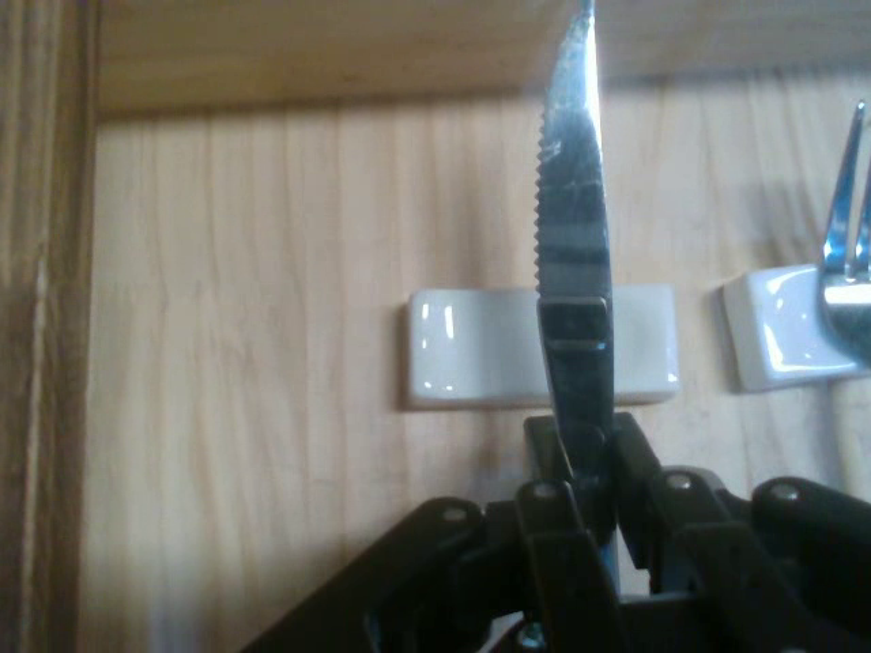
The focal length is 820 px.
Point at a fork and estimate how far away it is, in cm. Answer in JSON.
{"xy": [845, 285], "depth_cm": 22.0}
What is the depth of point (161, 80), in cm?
23.9
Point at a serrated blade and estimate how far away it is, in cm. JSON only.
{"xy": [573, 259], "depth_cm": 16.4}
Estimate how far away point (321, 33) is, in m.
0.221
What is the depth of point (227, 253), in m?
0.248
